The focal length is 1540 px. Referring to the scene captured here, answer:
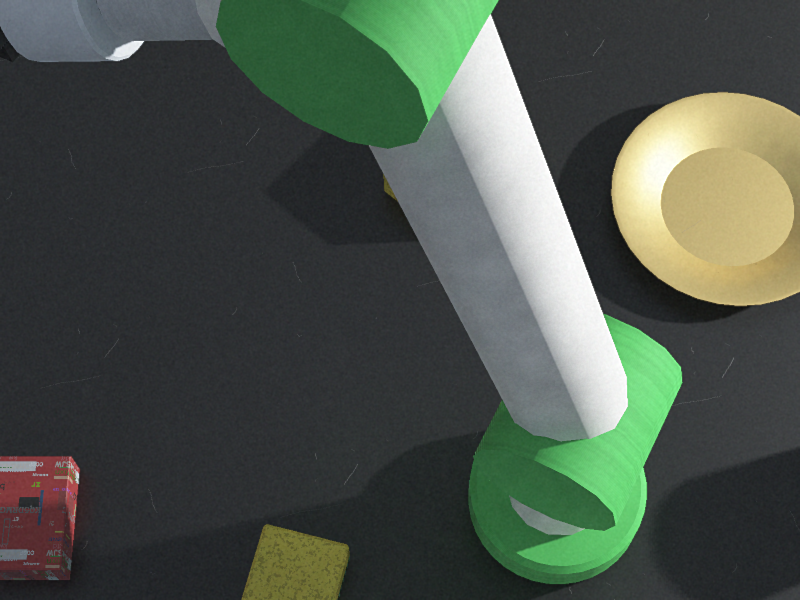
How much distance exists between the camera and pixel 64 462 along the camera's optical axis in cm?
97.5

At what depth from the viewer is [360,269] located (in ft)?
3.47

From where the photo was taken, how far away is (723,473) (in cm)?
99.9

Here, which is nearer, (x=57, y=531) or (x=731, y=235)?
(x=57, y=531)

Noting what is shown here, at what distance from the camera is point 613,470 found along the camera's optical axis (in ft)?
2.63

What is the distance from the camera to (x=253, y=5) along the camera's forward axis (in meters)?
0.52

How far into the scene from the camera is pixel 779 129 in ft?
3.56

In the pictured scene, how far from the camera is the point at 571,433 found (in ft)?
2.60

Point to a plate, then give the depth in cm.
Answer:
[714,197], 107.4 cm

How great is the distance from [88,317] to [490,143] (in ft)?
1.69

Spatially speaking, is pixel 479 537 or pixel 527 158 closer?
pixel 527 158

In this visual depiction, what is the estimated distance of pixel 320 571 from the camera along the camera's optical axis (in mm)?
950

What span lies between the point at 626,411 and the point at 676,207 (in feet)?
0.98

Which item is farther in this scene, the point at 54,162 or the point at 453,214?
the point at 54,162

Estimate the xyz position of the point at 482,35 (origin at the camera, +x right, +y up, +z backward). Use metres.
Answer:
(0.030, 0.097, -0.566)

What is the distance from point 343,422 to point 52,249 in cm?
24.0

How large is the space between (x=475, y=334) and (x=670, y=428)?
0.33 m

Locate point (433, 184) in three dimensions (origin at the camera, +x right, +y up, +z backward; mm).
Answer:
(13, 46, -610)
